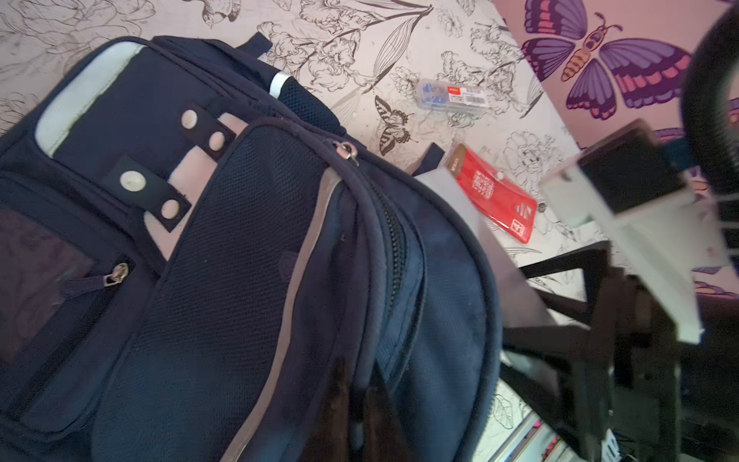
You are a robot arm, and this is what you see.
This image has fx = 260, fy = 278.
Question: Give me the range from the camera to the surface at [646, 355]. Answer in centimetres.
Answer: ~11.9 centimetres.

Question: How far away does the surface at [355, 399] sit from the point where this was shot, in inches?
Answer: ~2.9 inches.

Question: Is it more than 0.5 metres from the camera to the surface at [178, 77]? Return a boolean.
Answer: False

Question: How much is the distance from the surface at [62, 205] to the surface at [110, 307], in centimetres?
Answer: ~7.9 centimetres.

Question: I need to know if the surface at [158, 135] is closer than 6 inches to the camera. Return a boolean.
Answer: False

